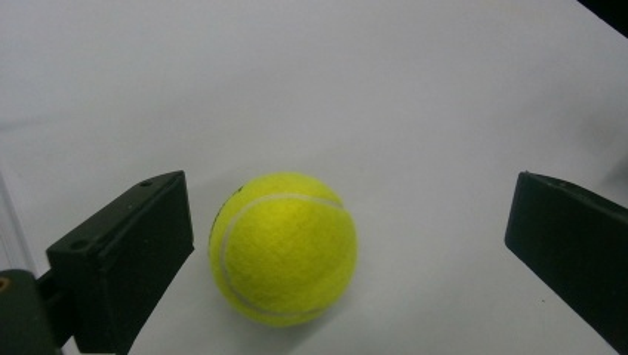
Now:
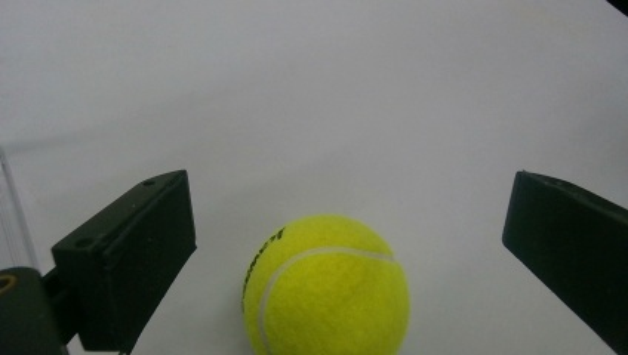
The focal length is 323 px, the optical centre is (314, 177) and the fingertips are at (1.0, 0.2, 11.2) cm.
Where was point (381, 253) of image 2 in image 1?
[328, 200]
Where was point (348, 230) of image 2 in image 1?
[299, 181]
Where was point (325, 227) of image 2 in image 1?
[278, 179]
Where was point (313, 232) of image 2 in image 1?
[267, 183]
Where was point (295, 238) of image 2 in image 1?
[252, 189]
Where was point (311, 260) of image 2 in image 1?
[264, 204]
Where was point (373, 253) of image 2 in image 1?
[321, 199]
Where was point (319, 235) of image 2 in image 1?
[272, 185]
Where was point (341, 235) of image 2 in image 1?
[292, 185]
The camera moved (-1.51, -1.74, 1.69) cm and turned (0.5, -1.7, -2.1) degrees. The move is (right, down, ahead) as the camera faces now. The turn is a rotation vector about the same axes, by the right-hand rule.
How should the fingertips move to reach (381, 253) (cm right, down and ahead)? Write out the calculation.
In image 1: (328, 200)
Lens distortion: small
With the camera's turn undone = (328, 200) rotated by (-0.5, 1.7, 2.1) degrees = (337, 204)
Disparity in y = 204 - 253 = -49 px
Pixels from centre = 204 - 177 = 27 px
Depth = (focal length × move down - pixels from centre × move ahead) / disparity = (323 × (-1.74) - 27 × 1.69) / (-49) = (-562.02 - 45.63) / (-49) = -607.65 / (-49) = 12.4 cm
Right of the camera = (x - centre x) × depth / focal length = (381 - 314) × 12.4 / 323 = 2.6 cm
Down from the camera = (y - centre y) × depth / focal length = (253 - 177) × 12.4 / 323 = 2.9 cm
Offset = (right, down, depth) - fingertips = (2.6, 2.9, 12.4) - (1.0, 0.2, 11.2) = (1.6, 2.7, 1.2) cm
Between the fingers? no
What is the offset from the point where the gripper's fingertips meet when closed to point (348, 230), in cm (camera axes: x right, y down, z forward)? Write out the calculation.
In image 1: (299, 181)
Lens distortion: small
With the camera's turn undone = (299, 181) rotated by (-0.5, 1.7, 2.1) degrees = (308, 183)
Disparity in y = 183 - 230 = -47 px
Pixels from centre = 183 - 177 = 6 px
Depth = (focal length × move down - pixels from centre × move ahead) / disparity = (323 × (-1.74) - 6 × 1.69) / (-47) = (-562.02 - 10.14) / (-47) = -572.16 / (-47) = 12.2 cm
Right of the camera = (x - centre x) × depth / focal length = (348 - 314) × 12.2 / 323 = 1.3 cm
Down from the camera = (y - centre y) × depth / focal length = (230 - 177) × 12.2 / 323 = 2.0 cm
Offset = (right, down, depth) - fingertips = (1.3, 2.0, 12.2) - (1.0, 0.2, 11.2) = (0.3, 1.8, 1.0) cm
Between the fingers? no
